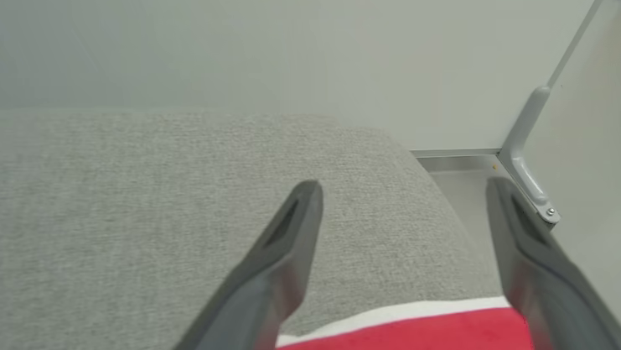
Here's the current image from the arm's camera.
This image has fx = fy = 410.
Question: between point (524,230) and point (208,19) which is further from camera
1. point (208,19) 2. point (524,230)
Answer: 1

Question: I'm wondering how far point (208,19) is from point (64,253).
1. 13.2 centimetres 2. 19.4 centimetres 3. 42.5 centimetres 4. 28.8 centimetres
Answer: 3

Question: From where the camera stands, is point (163,253) or point (101,54) closer?
1. point (101,54) 2. point (163,253)
Answer: 2

Question: What depth would a depth sensor at the camera report for point (439,52)?
1. 35.5 centimetres 2. 64.3 centimetres
Answer: 2

Question: Measure point (524,230) to point (439,52), straight line.
1. 122.8 centimetres 2. 172.6 centimetres 3. 87.4 centimetres 4. 62.2 centimetres
Answer: 4

Question: Distance of point (64,253) from the lens?
1. 10.6 centimetres 2. 20.2 centimetres
Answer: 2

Question: Please report the distance between the lens and point (398,157).
1. 32.2 centimetres 2. 19.0 centimetres
Answer: 1

Question: Give an estimate of the distance between point (398,157) and point (101,54).
1. 184.5 centimetres 2. 21.2 centimetres 3. 43.6 centimetres 4. 89.7 centimetres
Answer: 3

